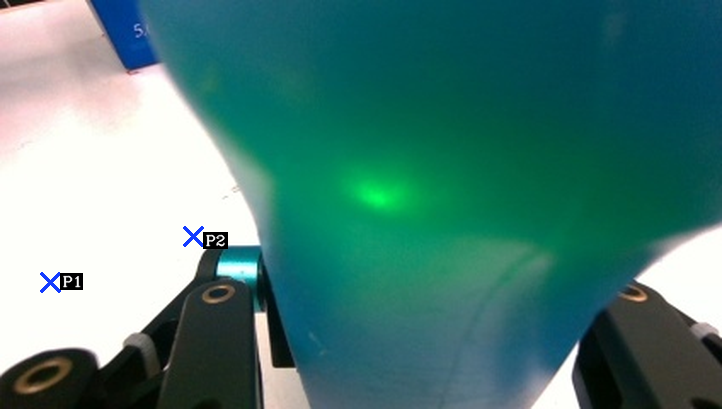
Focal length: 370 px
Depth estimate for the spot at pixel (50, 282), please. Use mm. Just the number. 184
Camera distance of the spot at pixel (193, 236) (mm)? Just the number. 203
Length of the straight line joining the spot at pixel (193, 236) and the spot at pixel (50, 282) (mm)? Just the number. 70
